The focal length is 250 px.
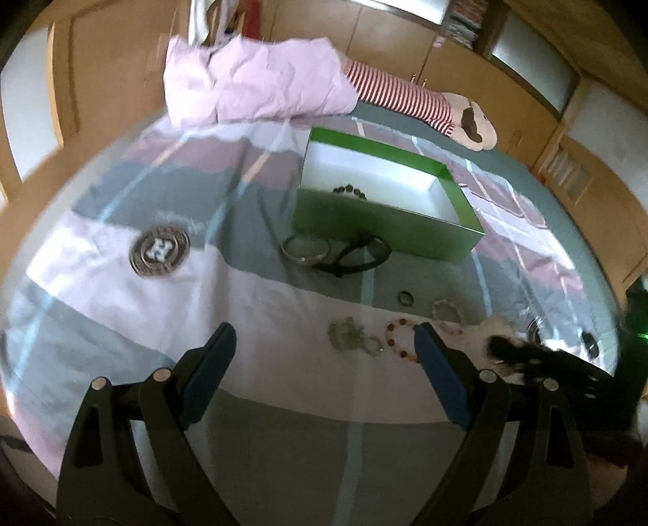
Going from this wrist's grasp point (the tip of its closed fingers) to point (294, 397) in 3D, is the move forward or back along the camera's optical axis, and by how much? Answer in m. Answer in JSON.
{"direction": "forward", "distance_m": 0.066}

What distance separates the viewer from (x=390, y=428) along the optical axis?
0.631 ft

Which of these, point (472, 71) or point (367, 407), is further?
point (472, 71)

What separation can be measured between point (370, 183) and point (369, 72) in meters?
0.744

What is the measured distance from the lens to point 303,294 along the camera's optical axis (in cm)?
26.8

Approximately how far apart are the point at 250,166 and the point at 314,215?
0.181m

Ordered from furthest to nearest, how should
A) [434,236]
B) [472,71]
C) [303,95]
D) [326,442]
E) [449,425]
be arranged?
1. [472,71]
2. [303,95]
3. [434,236]
4. [449,425]
5. [326,442]

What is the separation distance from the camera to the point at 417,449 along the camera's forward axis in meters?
0.180

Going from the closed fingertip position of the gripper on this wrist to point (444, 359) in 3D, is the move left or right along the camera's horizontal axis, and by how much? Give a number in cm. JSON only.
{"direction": "right", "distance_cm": 4.6}

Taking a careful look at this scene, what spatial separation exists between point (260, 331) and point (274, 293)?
1.83 inches

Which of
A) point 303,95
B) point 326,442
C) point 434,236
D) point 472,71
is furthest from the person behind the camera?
point 472,71

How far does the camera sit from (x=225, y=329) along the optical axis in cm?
10.1

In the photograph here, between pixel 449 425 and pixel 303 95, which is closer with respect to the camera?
pixel 449 425

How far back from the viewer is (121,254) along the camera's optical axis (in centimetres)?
23.2

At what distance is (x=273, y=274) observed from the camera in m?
0.274

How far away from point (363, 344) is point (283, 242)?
15.5cm

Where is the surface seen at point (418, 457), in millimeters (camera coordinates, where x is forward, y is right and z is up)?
(174, 94, -199)

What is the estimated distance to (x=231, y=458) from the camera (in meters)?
0.146

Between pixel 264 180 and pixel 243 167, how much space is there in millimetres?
51

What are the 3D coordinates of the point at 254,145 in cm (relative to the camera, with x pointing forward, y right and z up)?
(44.3, -13.6, 21.9)

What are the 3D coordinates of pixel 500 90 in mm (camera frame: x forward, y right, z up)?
(886, 984, 934)

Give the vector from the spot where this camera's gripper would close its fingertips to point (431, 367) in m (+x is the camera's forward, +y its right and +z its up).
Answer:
(-0.040, 0.046, -0.012)

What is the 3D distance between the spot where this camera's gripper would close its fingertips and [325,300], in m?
0.140

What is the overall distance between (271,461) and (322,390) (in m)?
0.084

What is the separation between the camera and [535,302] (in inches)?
13.44

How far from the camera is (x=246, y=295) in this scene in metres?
0.250
